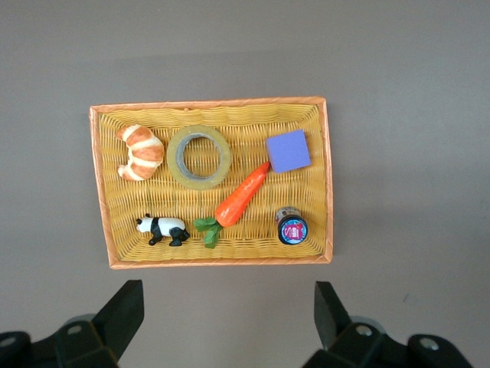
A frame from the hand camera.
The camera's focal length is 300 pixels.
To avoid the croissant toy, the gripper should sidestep right.
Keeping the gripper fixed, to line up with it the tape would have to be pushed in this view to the right.
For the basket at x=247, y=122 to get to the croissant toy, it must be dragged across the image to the left.
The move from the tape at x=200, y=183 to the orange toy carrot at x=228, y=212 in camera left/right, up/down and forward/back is 0.048 meters to the right, 0.051 meters down and 0.014 meters forward.
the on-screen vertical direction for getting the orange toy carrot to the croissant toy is up
